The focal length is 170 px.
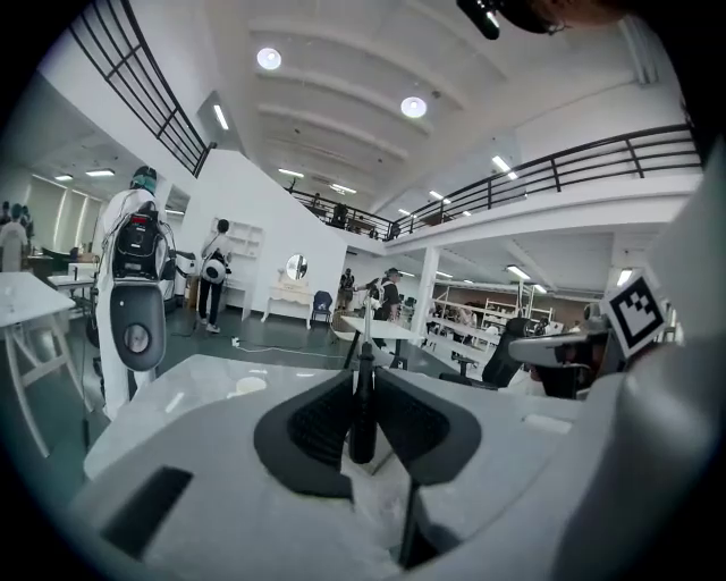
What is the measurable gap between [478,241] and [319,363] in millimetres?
3347

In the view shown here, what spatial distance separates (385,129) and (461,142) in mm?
2573

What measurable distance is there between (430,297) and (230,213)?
4.761 metres

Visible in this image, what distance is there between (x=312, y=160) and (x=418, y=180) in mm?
4453

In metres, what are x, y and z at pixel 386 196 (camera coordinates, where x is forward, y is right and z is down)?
(6.861, 1.057, -3.865)

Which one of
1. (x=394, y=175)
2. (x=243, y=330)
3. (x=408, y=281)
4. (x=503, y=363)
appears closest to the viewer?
(x=503, y=363)

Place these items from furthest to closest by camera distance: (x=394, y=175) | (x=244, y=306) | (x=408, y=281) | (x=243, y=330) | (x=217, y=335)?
(x=408, y=281), (x=394, y=175), (x=244, y=306), (x=243, y=330), (x=217, y=335)

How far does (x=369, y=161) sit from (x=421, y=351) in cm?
692.0

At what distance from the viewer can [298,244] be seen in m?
3.566

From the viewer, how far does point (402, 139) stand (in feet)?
15.269

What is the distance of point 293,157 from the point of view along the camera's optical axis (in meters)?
5.848

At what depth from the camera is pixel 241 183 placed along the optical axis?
9.522 ft

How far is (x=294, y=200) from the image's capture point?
339.9 cm

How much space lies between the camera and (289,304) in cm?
365.5

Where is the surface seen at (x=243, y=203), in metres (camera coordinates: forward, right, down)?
(2.991, -2.516, -1.750)

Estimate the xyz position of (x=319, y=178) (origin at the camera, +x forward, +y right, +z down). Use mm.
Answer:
(7071, -1980, -5006)

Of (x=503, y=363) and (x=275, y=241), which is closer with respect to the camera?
(x=503, y=363)

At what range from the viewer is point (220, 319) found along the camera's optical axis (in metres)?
2.560

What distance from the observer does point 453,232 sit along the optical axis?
3.172 m

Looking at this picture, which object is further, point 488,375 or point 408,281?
point 408,281

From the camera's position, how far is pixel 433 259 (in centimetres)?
374.8

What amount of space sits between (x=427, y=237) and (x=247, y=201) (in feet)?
13.620

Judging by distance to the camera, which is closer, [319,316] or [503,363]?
[503,363]
